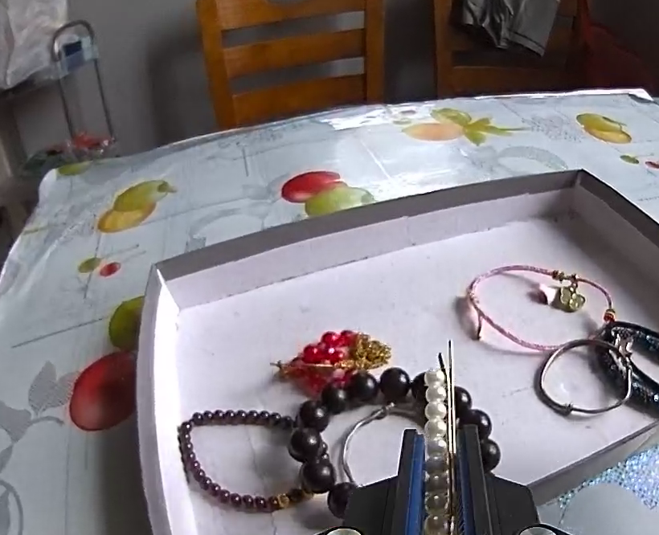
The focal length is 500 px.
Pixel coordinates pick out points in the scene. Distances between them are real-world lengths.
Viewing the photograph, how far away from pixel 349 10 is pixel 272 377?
101.5 cm

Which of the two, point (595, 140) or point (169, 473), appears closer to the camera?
point (169, 473)

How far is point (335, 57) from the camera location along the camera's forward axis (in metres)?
1.07

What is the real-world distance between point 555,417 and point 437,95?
107.7 cm

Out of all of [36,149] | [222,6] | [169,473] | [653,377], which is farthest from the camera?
[36,149]

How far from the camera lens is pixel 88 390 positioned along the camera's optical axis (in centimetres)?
25.3

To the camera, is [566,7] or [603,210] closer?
[603,210]

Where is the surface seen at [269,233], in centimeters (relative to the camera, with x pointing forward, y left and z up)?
(28.7, 3.5, 2.0)

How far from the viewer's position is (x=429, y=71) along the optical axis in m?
1.21

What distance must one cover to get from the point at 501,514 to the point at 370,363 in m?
0.16

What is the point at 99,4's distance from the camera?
998mm

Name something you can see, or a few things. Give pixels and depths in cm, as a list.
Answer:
- tray (355,228): 29.9 cm

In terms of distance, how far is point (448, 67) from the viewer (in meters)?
1.10

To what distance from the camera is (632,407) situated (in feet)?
0.64

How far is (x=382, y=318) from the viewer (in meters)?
0.27

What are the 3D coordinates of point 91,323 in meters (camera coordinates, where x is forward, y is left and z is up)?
(0.299, 0.159, -0.031)

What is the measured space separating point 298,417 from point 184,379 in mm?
80

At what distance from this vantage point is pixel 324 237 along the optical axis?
0.30 meters
